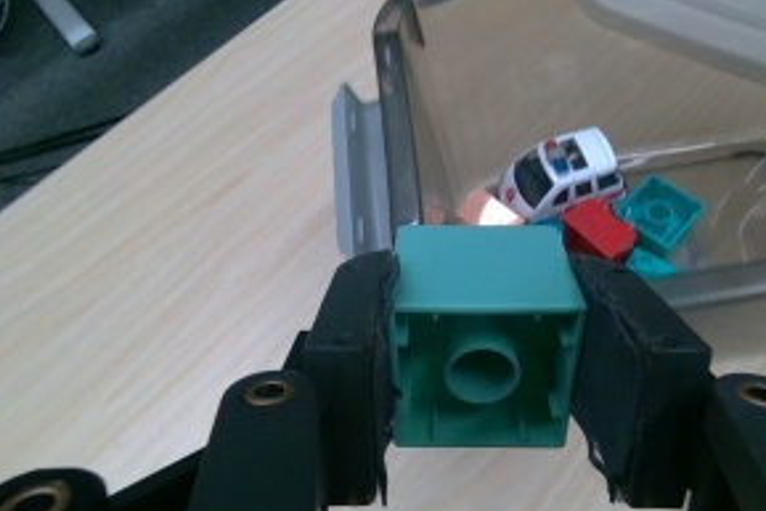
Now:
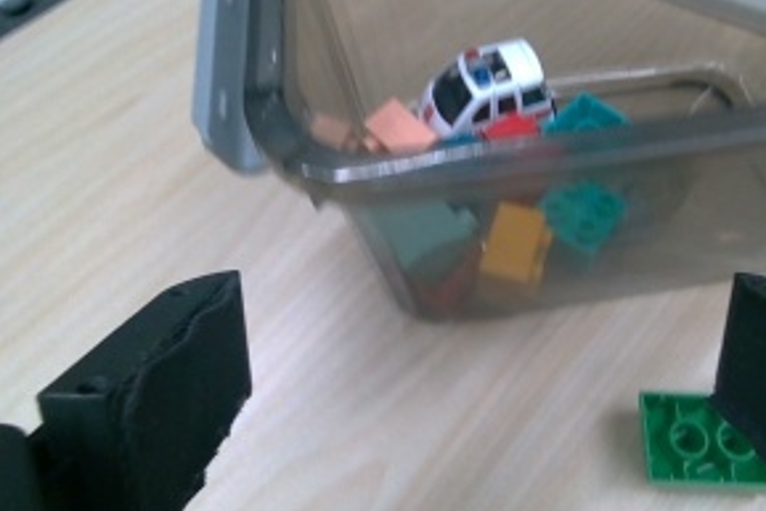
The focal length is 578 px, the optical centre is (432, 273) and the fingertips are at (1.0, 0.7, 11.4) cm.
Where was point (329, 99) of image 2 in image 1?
[433, 191]
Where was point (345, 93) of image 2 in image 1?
[442, 182]
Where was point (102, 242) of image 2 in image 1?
[223, 312]
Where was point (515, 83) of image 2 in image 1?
[591, 170]
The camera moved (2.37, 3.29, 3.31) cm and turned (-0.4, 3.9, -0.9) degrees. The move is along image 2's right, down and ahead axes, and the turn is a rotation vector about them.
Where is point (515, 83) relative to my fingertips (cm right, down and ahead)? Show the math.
Match in image 1: (591, 170)
Lens distortion: small
With the camera's turn undone = (591, 170) rotated by (0.4, -3.9, 0.9) degrees = (551, 170)
Parallax in y = 170 − 83 = 87 px
Pixels from centre = 170 − 273 = -103 px
Depth = (focal length × move down − pixels from centre × move ahead) ÷ parallax = (578 × 3.29 − (-103) × 3.31) ÷ 87 = (1901.62 − (-340.93)) ÷ 87 = 2242.55 ÷ 87 = 25.8 cm
Right of the camera = (x − centre x) × depth ÷ focal length = (515 − 432) × 25.8 ÷ 578 = 3.7 cm
Down from the camera = (y − centre y) × depth ÷ focal length = (83 − 273) × 25.8 ÷ 578 = -8.5 cm
Offset = (right, down, depth) − fingertips = (3.7, -8.5, 25.8) − (1.0, 0.7, 11.4) = (2.7, -9.2, 14.4) cm
Between the fingers? no
